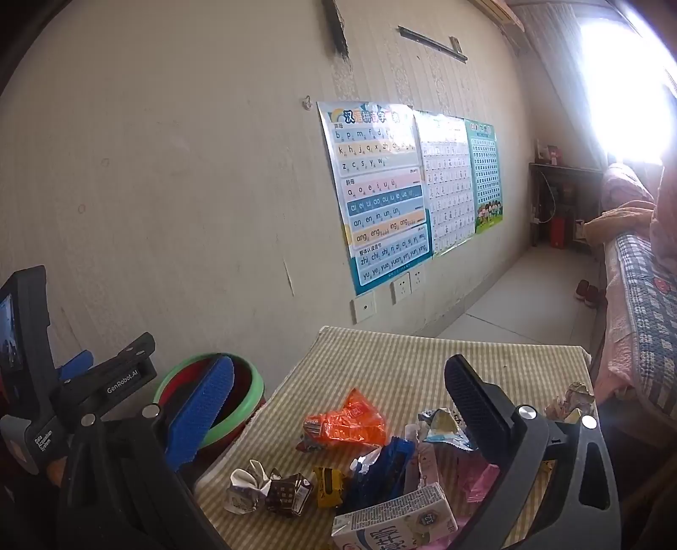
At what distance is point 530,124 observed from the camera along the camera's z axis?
4.963 ft

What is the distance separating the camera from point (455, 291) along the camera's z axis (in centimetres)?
116.9

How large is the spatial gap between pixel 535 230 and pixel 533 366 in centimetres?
206.6

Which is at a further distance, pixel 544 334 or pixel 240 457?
pixel 544 334

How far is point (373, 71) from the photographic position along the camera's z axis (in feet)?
2.057

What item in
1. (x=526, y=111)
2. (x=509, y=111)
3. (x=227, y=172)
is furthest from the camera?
(x=526, y=111)

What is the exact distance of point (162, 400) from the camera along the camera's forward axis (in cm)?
40.7

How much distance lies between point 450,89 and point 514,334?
1170mm

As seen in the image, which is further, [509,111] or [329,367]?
[509,111]

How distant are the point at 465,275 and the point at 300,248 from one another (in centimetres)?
89.9

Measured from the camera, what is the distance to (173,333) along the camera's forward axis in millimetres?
527

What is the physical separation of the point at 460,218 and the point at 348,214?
620 millimetres

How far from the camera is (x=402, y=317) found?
97.5 centimetres

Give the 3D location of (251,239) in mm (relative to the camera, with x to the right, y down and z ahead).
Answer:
(-207, -109, 587)

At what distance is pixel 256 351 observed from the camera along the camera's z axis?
667mm

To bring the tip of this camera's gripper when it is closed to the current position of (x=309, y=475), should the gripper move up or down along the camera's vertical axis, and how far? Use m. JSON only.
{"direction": "down", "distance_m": 0.209}

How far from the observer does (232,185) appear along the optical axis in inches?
20.72

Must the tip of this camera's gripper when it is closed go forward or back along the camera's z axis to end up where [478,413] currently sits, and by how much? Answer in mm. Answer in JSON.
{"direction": "back", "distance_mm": 54}

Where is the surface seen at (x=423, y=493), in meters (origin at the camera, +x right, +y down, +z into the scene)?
(0.080, 0.196, 0.178)

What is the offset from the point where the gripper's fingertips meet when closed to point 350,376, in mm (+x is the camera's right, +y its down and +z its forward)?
(18, 121, 302)

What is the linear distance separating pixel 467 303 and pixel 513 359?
966mm

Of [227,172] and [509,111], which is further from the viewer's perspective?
[509,111]

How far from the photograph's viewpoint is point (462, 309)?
1.239 meters

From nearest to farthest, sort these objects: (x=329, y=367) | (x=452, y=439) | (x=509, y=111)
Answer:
(x=452, y=439), (x=329, y=367), (x=509, y=111)

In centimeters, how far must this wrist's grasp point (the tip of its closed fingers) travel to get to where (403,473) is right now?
20.0

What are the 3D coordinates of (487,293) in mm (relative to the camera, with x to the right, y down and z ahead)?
(875, 46, 1356)

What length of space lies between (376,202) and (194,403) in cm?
77.1
